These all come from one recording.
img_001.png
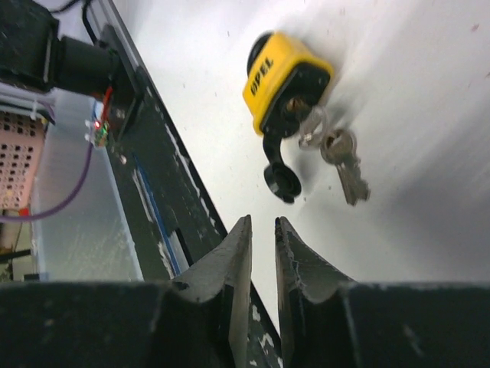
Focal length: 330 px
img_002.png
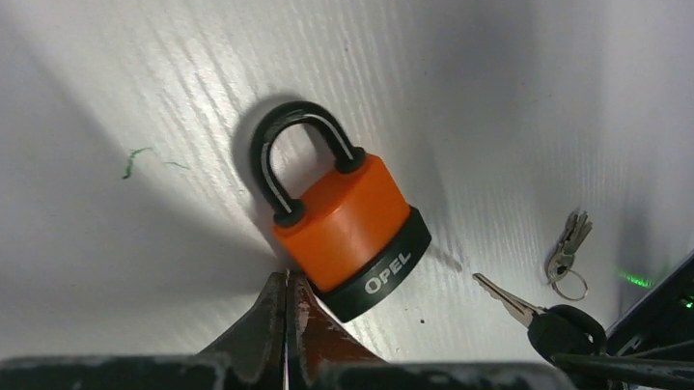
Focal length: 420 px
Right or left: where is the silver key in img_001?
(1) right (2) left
1
